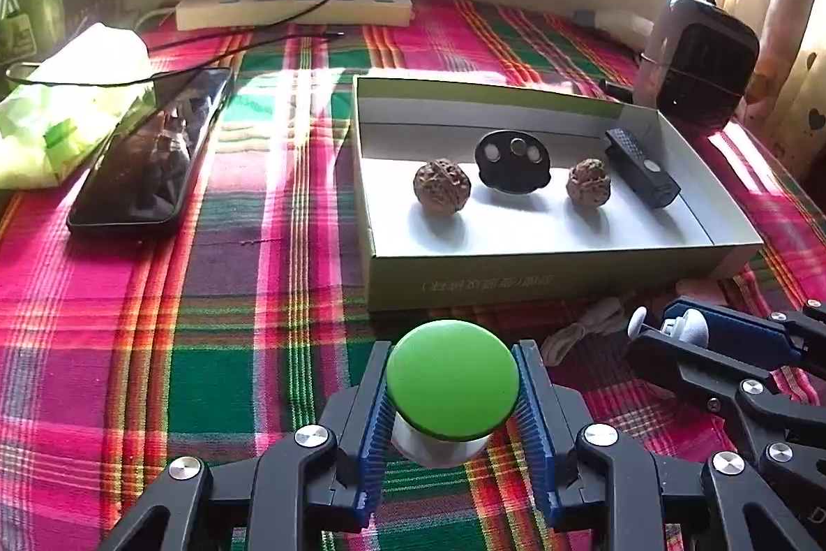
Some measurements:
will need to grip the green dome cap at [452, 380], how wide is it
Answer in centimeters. 3.3
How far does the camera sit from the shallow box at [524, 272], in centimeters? 17.9
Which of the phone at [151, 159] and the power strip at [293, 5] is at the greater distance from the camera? power strip
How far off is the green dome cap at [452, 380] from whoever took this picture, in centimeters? 10.1
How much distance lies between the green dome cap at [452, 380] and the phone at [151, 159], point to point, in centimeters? 22.6
